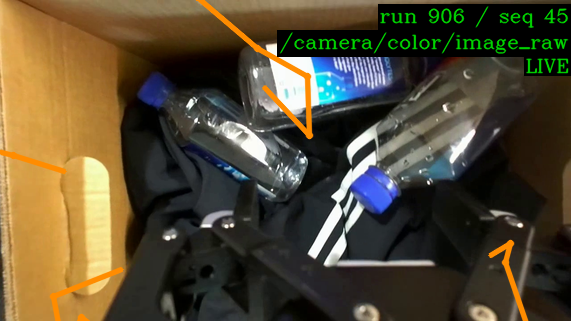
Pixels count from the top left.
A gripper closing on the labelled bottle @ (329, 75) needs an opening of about 58 mm.
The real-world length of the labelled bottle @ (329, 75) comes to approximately 136 mm.
